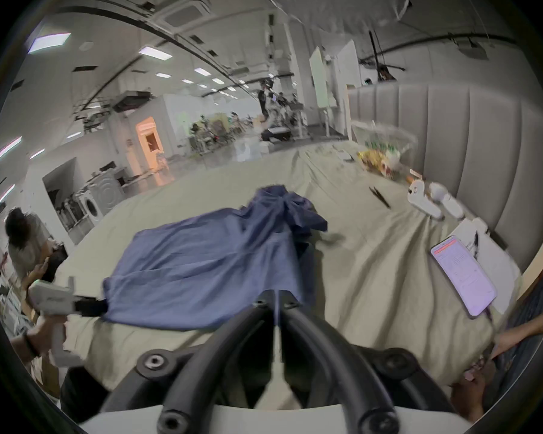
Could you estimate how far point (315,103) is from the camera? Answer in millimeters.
4556 mm

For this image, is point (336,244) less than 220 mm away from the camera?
no

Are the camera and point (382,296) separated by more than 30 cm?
no

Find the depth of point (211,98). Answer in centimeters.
586.4 cm

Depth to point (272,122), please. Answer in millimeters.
3654 mm

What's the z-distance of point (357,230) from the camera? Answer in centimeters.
32.7 cm

